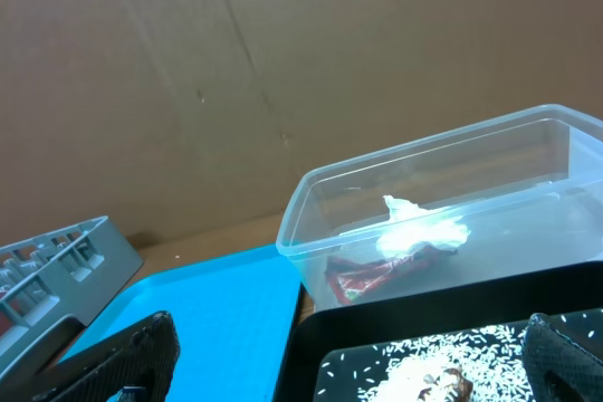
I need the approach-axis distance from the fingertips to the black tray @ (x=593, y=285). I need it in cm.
approximately 15.3cm
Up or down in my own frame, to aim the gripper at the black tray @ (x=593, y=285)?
down
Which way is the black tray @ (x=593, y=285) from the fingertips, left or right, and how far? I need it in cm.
right 18.7cm
